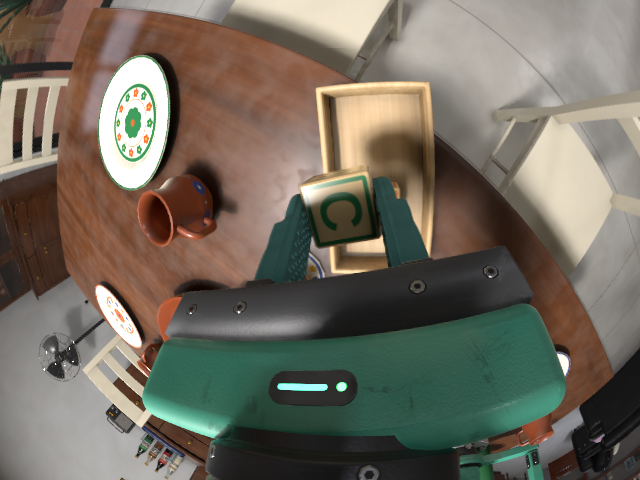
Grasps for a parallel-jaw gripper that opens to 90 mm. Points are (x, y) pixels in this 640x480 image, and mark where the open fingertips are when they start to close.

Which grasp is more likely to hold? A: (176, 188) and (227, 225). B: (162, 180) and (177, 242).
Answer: B

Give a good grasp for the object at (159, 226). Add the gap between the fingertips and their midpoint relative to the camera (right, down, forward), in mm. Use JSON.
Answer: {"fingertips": [[165, 177], [183, 244]], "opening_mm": 90, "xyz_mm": [-187, -36, 273]}

